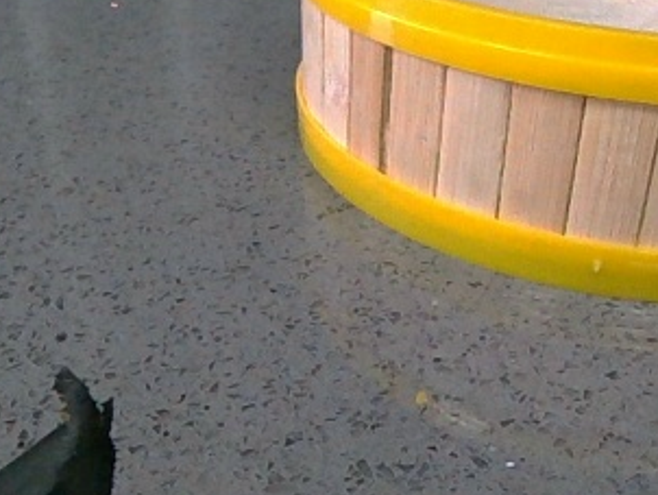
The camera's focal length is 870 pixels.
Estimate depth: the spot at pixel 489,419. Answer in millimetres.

Roughly 178 mm.

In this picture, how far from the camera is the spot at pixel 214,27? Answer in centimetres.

Around 39.7 cm.

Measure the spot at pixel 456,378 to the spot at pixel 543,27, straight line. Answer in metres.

Around 0.080 m.

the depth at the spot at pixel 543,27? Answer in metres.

Roughly 0.191 m.

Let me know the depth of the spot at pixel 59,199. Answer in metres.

Approximately 0.260 m.

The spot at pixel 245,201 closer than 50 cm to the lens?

Yes.

